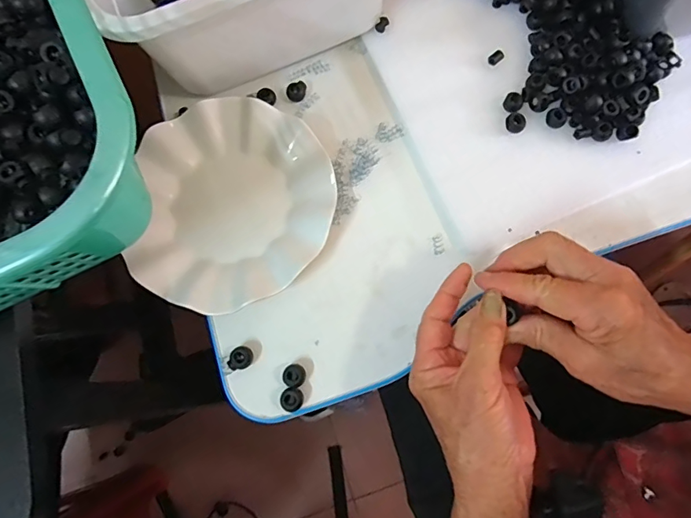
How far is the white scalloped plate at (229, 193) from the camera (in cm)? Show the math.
Endpoints: (229, 96), (229, 313)
Real size ≈ 18.7 cm
Apparent size = 313 - 96 = 217 px
Focal length ≈ 460 px
Distance = focal length × real size / apparent size = 460 × 18.7 / 217 = 39.6 cm
